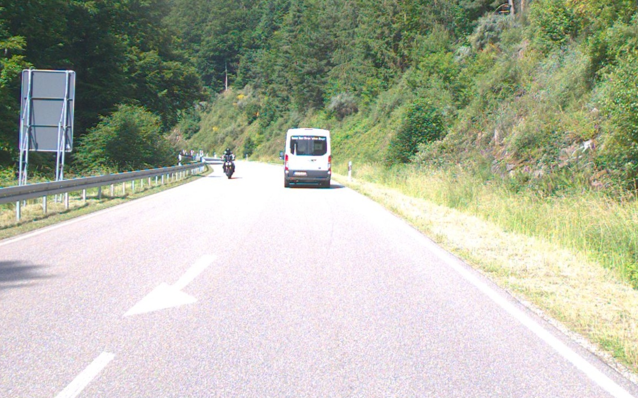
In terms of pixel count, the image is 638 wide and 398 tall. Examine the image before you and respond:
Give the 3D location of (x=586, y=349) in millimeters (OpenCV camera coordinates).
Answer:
(2133, 1144, 7173)

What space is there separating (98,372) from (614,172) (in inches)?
587

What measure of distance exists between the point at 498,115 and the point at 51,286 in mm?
30008

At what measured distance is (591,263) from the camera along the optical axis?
13.0m

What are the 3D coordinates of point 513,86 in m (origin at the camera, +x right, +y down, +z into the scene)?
(9.88, -5.47, 45.22)

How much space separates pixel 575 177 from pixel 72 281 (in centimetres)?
1500

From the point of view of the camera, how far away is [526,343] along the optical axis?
24.2 ft

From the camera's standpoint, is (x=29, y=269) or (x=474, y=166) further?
(x=474, y=166)

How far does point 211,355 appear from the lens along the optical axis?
690 cm

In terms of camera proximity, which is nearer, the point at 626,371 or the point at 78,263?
the point at 626,371

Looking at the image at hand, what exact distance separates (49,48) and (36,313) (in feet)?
238

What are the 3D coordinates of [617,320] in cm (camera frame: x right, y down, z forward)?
(277, 108, 834)

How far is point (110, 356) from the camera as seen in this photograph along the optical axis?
680 centimetres

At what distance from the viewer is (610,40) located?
2850 centimetres

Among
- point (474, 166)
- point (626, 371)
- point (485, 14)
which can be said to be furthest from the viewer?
point (485, 14)

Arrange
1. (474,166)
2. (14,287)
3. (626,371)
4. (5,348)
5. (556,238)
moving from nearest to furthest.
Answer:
(626,371) → (5,348) → (14,287) → (556,238) → (474,166)

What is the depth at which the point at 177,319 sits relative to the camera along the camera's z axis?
329 inches

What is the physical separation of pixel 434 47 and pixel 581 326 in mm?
68113

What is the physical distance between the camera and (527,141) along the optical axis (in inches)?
1232

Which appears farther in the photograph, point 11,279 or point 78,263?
point 78,263

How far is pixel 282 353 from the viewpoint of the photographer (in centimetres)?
696

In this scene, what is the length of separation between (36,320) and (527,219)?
1168cm

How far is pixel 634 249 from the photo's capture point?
45.0 ft
